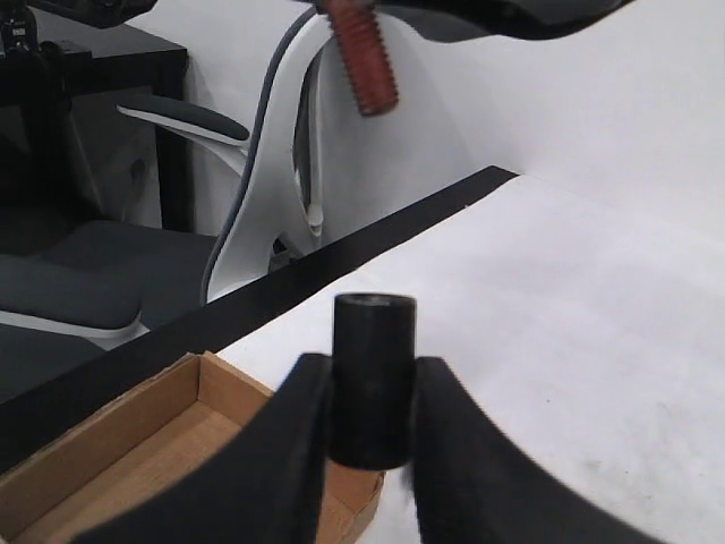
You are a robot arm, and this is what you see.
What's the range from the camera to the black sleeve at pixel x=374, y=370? ~105 mm
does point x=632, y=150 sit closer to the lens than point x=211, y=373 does nope
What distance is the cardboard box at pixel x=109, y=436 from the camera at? ~337 mm
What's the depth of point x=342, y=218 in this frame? ~1042 mm
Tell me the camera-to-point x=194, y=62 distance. ~1179 mm
